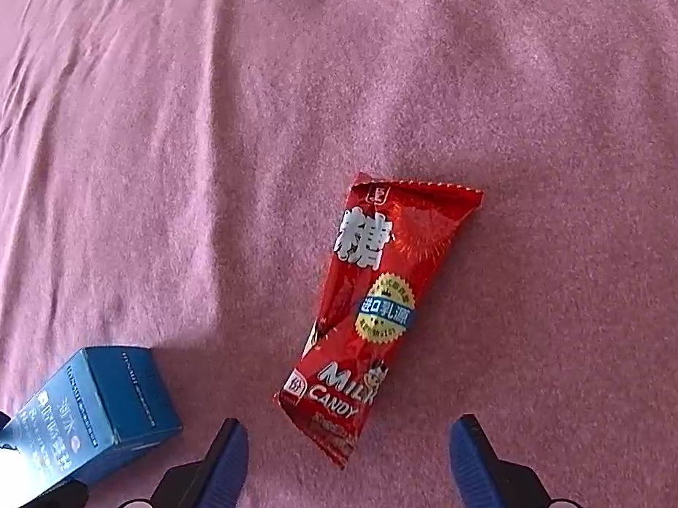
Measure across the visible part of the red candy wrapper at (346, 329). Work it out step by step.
Real span ≈ 10.0 cm
Endpoints: (297, 426), (422, 182)
Span in pixels = √((422 − 297)² + (426 − 182)²) = 274 px
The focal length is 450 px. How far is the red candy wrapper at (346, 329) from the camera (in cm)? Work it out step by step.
Depth = focal length × real span / span in pixels = 450 × 10.0 / 274 = 16.4 cm
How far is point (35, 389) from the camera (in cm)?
24.4
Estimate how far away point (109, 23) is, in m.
0.269
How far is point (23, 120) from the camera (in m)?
0.294
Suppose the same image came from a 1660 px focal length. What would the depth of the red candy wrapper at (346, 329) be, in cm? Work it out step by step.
Depth = focal length × real span / span in pixels = 1660 × 10.0 / 274 = 60.6 cm
